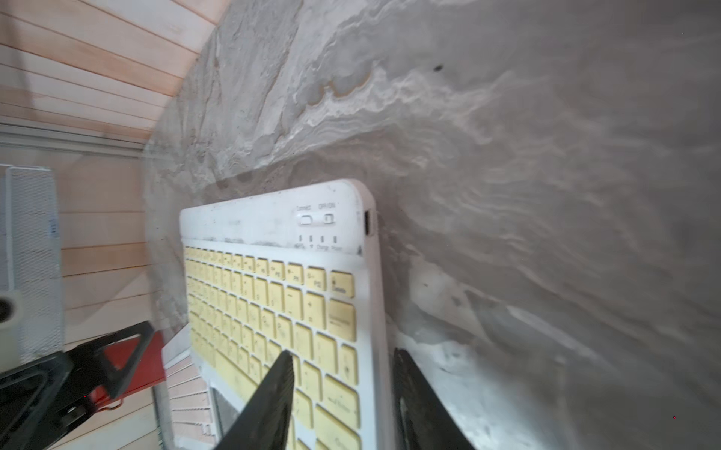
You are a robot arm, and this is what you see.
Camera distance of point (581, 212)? 2.9 inches
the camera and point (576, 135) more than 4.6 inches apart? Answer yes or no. No
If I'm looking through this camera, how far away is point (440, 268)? 4.1 inches
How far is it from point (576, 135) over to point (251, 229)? 6.0 inches
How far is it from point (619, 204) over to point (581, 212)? 0.3 inches
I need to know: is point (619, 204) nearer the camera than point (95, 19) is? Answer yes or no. Yes
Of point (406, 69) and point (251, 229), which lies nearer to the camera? Point (406, 69)
